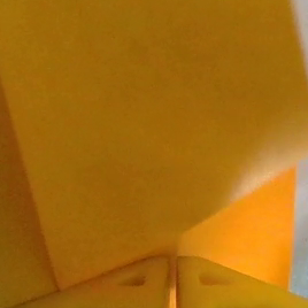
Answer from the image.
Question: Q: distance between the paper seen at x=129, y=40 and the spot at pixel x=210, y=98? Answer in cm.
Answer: 2.2 cm

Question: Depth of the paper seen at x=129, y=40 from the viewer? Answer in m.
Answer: 0.064 m, roughly.

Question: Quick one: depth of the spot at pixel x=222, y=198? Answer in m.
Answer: Its depth is about 0.094 m.

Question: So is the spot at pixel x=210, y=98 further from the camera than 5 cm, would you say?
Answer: Yes

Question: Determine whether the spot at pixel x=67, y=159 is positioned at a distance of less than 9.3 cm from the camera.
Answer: Yes

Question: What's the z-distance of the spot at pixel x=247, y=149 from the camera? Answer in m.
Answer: Around 0.095 m.

